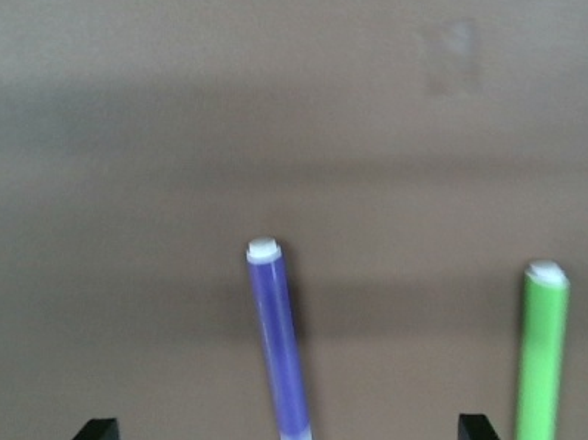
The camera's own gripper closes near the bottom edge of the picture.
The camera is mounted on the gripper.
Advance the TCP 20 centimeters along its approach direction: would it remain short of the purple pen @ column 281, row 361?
Nope
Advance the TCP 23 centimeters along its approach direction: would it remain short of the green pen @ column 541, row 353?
Nope
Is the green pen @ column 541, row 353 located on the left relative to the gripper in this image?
Nope
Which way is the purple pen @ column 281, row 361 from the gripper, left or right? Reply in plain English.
With respect to the fingers, the purple pen @ column 281, row 361 is located on the left.
